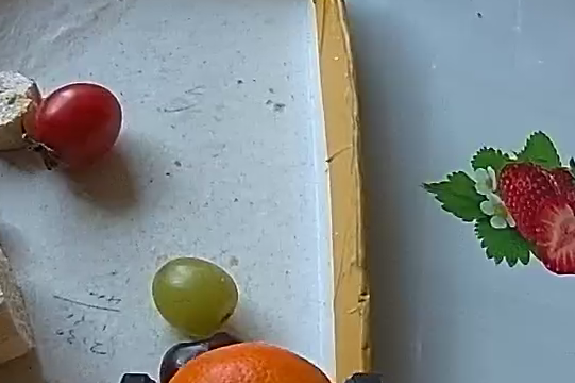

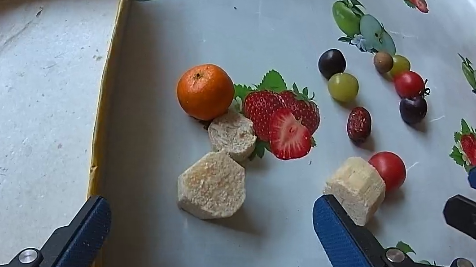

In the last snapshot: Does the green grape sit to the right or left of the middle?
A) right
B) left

A

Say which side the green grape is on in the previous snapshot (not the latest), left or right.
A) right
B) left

B

